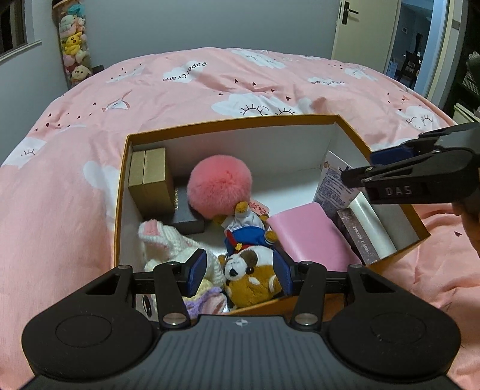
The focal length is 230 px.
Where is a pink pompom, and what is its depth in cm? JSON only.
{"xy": [220, 180], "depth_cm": 24.4}
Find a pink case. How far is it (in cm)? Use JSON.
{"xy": [307, 235], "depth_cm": 23.6}
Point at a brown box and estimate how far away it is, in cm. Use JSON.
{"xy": [347, 222], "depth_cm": 24.2}
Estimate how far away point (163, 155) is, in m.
0.240
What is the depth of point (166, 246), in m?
0.187
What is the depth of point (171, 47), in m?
1.519
